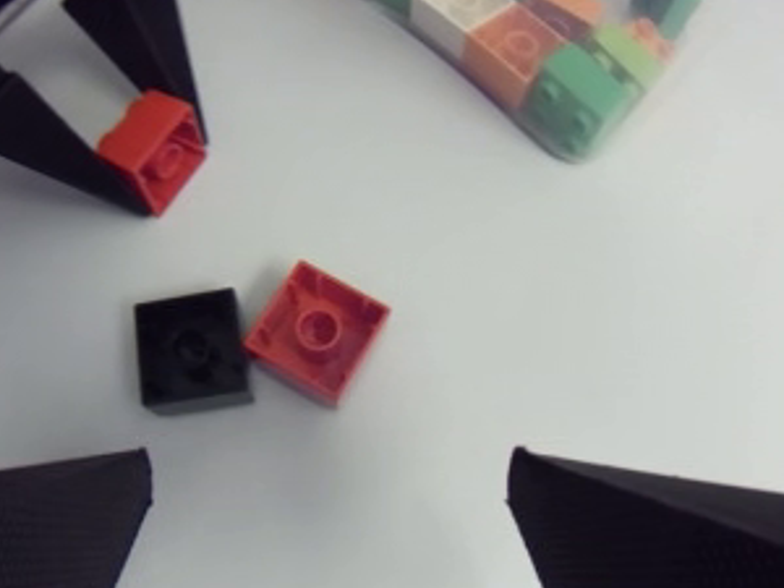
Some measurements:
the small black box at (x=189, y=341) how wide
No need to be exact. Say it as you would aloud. three centimetres
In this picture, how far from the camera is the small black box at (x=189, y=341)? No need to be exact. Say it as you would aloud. seventeen centimetres
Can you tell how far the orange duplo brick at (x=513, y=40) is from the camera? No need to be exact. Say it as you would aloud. nineteen centimetres
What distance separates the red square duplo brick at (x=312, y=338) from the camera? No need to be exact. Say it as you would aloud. eighteen centimetres
